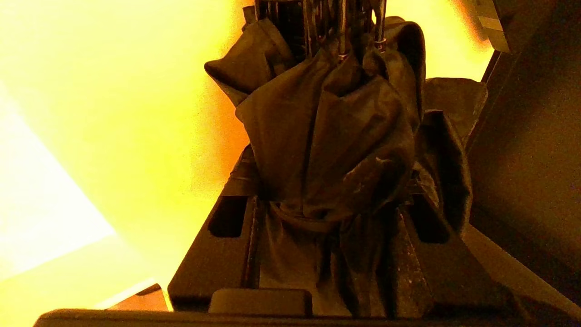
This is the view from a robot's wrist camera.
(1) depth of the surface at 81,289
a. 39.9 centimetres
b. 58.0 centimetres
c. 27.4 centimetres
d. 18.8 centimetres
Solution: c
